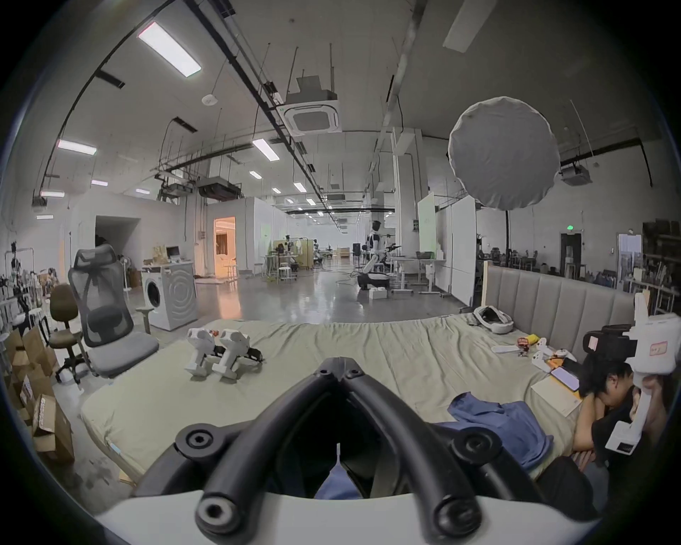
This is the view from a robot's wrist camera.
- point [182, 356] camera range: 0.71 m
- less depth (point [372, 229] vs point [216, 228]): Point [372, 229]
- point [399, 226] or point [488, 199] in front: Point [488, 199]
- farther one between point [215, 243] and point [199, 139]: Point [215, 243]
